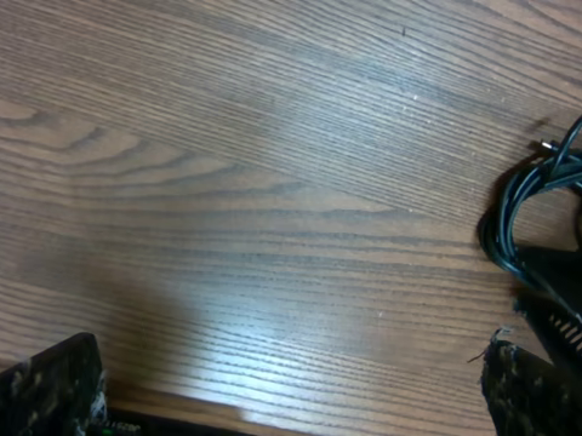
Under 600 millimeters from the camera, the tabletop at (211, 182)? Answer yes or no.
Yes.
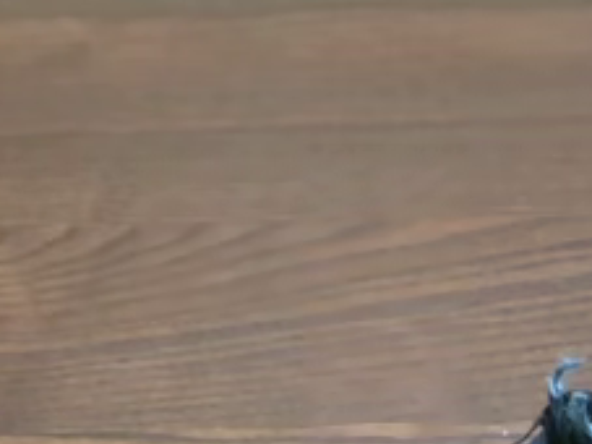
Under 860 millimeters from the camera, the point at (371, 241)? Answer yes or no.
Yes.
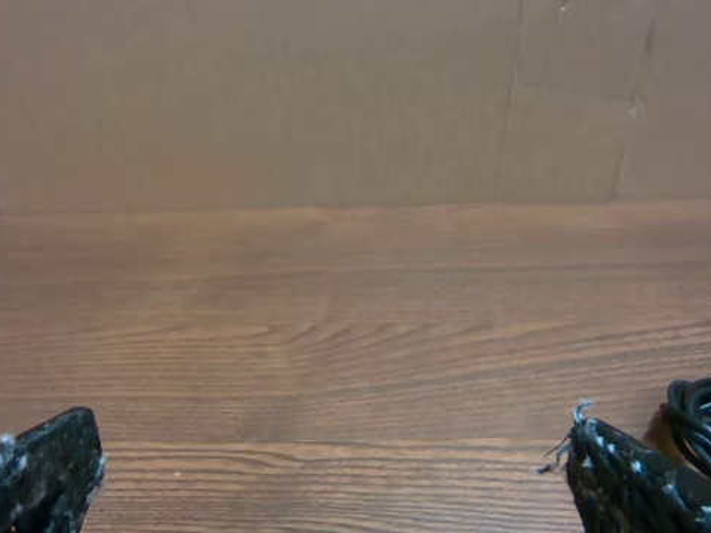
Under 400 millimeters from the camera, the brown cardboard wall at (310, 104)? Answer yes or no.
No.
